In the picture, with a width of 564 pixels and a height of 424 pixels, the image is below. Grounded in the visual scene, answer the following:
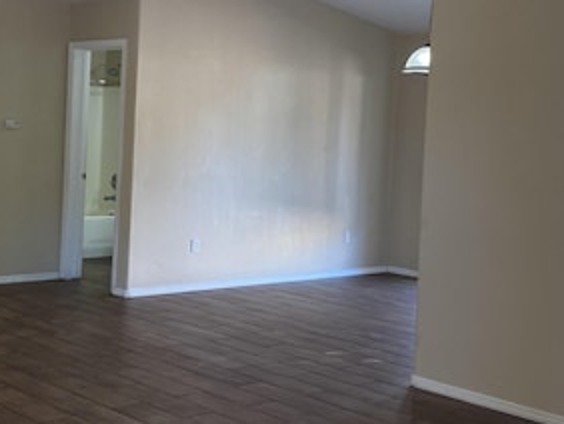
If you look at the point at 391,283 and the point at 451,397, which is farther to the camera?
the point at 391,283

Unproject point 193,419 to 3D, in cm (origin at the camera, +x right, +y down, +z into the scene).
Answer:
(-44, 102, 453)

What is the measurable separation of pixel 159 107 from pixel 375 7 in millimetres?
2523

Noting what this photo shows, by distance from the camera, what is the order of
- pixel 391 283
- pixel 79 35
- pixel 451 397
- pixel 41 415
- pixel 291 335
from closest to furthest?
pixel 41 415, pixel 451 397, pixel 291 335, pixel 79 35, pixel 391 283

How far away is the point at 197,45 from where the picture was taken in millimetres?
7672

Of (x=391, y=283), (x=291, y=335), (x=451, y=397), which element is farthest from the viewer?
(x=391, y=283)

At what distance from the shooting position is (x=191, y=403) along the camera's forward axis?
15.7ft

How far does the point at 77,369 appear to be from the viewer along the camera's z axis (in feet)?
17.3

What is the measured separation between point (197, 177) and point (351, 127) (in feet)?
7.21

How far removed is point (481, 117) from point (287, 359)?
77.3 inches

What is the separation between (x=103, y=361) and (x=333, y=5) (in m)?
4.71

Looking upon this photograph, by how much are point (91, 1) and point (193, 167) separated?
1.67m

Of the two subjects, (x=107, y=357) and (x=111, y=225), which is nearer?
(x=107, y=357)

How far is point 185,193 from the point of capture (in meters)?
7.73

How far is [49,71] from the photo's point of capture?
25.6 feet

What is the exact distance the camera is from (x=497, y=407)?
16.5 feet

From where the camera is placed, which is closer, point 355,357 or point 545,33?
point 545,33

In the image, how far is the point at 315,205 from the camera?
9093mm

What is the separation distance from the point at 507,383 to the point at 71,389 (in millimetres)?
2306

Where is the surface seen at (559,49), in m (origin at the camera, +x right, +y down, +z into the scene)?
(1.38, -0.82, 4.71)

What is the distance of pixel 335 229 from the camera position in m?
9.40

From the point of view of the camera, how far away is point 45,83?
7.79 metres

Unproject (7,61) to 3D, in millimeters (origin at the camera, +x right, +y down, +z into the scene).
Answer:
(-2339, -1283, 7508)
